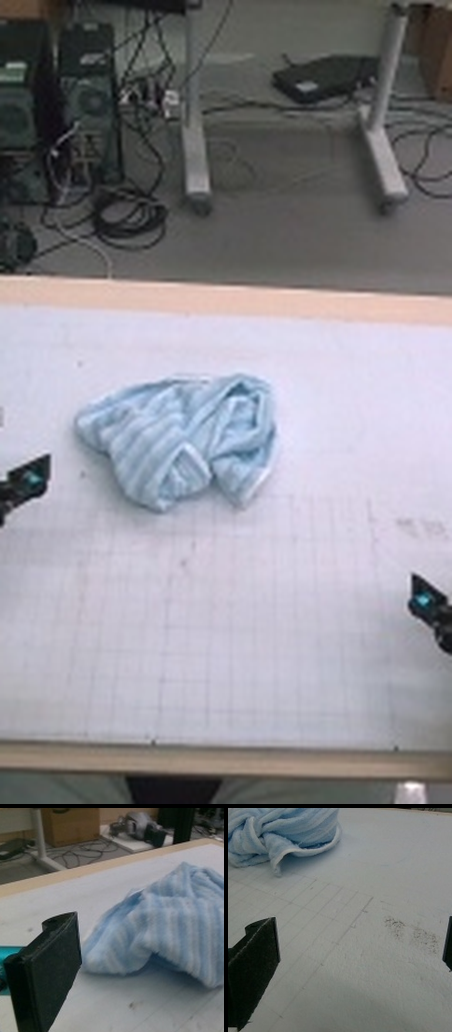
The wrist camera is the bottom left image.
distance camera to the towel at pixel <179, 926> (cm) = 20.9
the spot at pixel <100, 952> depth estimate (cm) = 23.5
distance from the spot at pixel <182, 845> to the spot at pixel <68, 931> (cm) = 58.5
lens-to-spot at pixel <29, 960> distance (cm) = 6.7
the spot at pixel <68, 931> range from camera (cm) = 9.0
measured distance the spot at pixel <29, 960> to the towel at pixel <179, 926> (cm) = 16.3
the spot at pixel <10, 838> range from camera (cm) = 225.1
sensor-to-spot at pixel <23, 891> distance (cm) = 37.6
